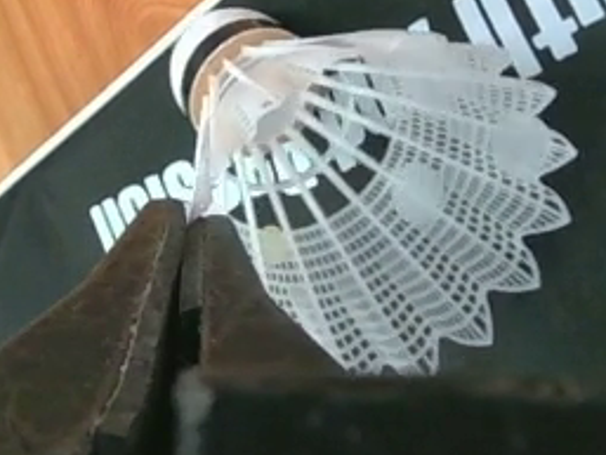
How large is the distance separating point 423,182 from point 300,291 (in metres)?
0.03

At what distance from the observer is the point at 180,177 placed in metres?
0.23

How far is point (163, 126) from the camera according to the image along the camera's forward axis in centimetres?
23.3

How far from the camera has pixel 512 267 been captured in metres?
0.18

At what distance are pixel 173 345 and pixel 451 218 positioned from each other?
9.9 cm

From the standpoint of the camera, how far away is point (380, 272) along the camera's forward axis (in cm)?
19.3

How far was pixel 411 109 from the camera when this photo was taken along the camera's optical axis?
18.4 cm

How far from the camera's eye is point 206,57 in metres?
0.21

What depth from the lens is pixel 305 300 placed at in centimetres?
19.7

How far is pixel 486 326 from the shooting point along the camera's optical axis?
0.18 metres

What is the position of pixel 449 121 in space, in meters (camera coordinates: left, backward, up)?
(-0.026, -0.182, 0.019)

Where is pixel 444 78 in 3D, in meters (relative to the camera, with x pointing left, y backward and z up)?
(-0.025, -0.179, 0.026)

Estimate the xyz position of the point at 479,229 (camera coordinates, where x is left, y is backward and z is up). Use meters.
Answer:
(-0.031, -0.183, 0.000)

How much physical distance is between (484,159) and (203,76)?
60 mm

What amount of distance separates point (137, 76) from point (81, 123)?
24mm

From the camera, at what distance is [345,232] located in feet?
0.64
